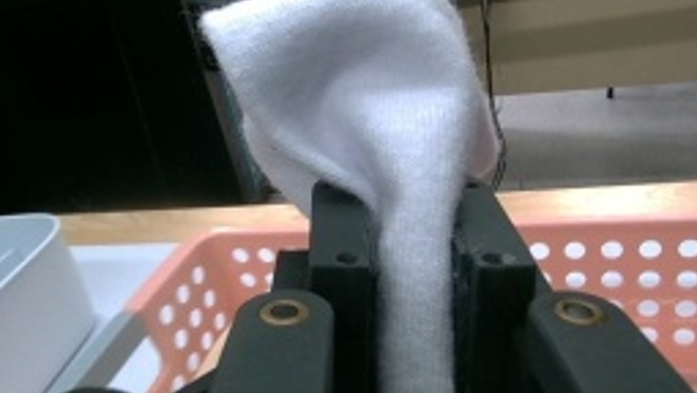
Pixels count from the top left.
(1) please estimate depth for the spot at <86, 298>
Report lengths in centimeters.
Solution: 39.0
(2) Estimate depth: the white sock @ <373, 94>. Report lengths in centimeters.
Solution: 9.0
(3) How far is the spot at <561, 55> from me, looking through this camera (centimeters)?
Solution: 139.8
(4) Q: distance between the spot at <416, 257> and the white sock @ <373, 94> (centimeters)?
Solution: 2.6
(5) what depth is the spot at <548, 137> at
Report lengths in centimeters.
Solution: 198.2
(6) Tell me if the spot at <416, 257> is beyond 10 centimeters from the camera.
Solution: no
